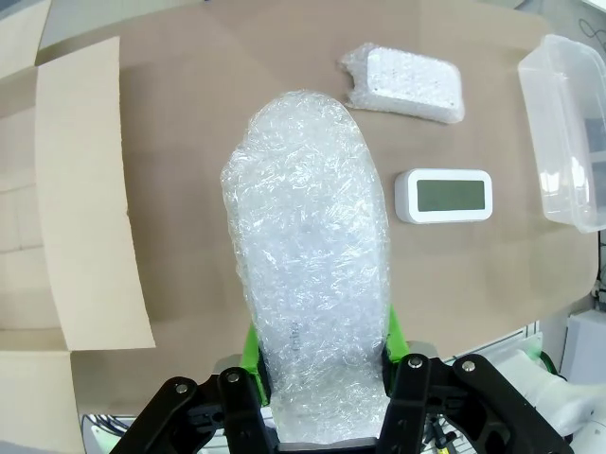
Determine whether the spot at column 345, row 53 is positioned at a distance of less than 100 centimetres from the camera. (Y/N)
Y.
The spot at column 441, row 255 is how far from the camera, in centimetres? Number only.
47.6
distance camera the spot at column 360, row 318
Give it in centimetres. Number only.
11.9
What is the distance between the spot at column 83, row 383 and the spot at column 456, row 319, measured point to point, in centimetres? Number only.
59.1
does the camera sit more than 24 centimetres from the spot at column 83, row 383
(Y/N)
Y.
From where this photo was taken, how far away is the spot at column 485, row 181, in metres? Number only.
0.430
